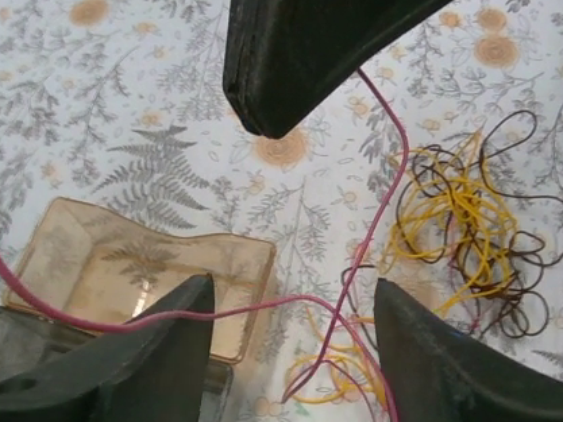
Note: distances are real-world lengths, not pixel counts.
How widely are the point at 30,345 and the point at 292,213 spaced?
215 millimetres

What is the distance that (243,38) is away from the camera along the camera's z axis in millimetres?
106

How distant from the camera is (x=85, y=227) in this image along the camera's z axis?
1.287ft

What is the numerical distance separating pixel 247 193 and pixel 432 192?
0.487ft

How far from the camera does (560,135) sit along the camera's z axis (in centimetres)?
43.5

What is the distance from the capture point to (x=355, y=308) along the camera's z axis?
0.378 metres

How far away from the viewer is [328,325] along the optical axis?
0.375 m

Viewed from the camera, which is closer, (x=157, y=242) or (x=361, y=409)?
(x=361, y=409)

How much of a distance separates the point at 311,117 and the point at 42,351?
28.1cm

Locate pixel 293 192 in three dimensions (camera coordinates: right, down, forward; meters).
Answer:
(0.010, -0.015, 0.430)

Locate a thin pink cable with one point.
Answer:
(378,211)

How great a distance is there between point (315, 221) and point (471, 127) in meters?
0.160

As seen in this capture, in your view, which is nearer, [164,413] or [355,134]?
[164,413]

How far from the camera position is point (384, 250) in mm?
398

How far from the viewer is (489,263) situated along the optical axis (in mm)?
385

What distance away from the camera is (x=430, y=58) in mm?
485

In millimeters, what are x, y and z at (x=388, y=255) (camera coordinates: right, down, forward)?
(80, 34, 396)

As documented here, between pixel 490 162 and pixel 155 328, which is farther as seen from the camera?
pixel 490 162
